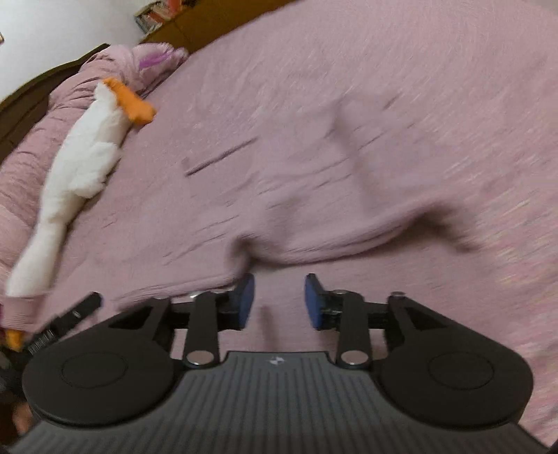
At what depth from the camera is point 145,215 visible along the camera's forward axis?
35.8 cm

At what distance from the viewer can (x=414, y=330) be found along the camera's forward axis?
6.2cm

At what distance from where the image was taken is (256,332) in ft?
0.59

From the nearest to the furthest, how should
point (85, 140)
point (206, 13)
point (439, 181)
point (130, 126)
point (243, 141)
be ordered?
point (439, 181)
point (243, 141)
point (85, 140)
point (130, 126)
point (206, 13)

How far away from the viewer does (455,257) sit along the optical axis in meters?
0.14

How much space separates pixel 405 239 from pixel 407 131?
0.11m

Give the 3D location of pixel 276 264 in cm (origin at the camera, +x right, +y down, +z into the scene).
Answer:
(-0.3, 4.0, 20.5)

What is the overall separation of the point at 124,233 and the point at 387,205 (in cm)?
37.8

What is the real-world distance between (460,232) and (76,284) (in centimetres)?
57.5

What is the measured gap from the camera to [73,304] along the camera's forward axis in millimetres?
340

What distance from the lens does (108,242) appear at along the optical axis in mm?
372

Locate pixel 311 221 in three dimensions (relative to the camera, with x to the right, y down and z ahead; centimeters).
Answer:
(2.6, 0.6, 21.1)

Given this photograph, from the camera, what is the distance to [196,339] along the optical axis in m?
0.06

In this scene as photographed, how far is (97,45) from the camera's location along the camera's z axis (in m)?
1.36

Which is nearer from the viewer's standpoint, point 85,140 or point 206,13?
point 85,140

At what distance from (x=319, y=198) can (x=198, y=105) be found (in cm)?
46.6

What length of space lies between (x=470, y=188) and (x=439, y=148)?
5.2cm

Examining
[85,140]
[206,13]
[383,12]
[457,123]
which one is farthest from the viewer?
[206,13]

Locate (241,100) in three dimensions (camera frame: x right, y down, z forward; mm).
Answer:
(-71, -214, 447)

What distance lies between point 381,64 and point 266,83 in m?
0.22

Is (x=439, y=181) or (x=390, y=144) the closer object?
(x=439, y=181)

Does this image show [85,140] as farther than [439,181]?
Yes

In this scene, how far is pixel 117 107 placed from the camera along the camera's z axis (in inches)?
28.08
